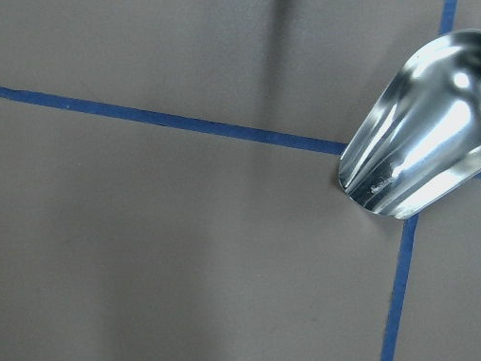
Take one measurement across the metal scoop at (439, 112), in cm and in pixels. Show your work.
Real size ~ 9.4 cm
Endpoints: (406, 62), (479, 170)
Apparent size = sqrt((479 - 406)**2 + (170 - 62)**2) = 130 px
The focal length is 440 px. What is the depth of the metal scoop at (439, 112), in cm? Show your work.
Depth = focal length * real size / apparent size = 440 * 9.4 / 130 = 31.8 cm
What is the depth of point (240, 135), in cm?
35.3
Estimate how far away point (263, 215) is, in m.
0.354
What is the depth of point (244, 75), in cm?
35.3
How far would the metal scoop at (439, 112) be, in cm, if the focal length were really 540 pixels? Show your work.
Depth = focal length * real size / apparent size = 540 * 9.4 / 130 = 39.0 cm
